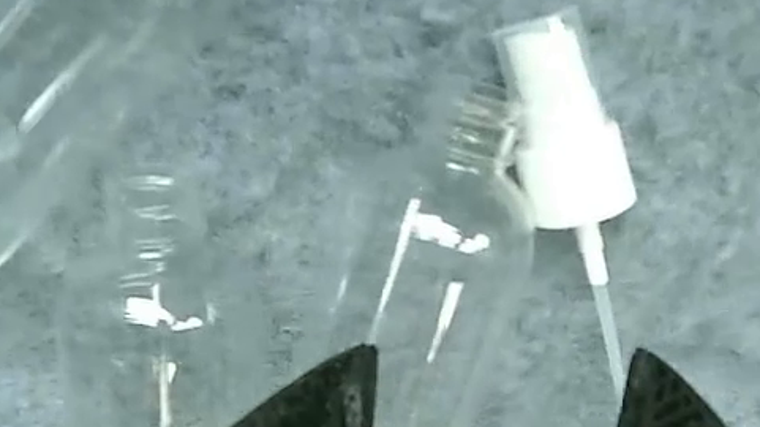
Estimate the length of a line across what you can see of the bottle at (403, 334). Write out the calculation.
True size ≈ 4.2 cm
Opposite edges: (331, 310), (490, 363)
Size in the image = √((490 - 331)² + (363 - 310)²) = 168 px
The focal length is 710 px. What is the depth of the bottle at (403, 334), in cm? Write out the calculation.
Distance from the camera = focal length × true size / size in the image = 710 × 4.2 / 168 = 17.8 cm
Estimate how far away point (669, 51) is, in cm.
15.0
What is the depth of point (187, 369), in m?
0.182
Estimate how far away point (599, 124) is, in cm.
14.0
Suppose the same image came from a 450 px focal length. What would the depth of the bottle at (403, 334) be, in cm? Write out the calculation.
Distance from the camera = focal length × true size / size in the image = 450 × 4.2 / 168 = 11.2 cm
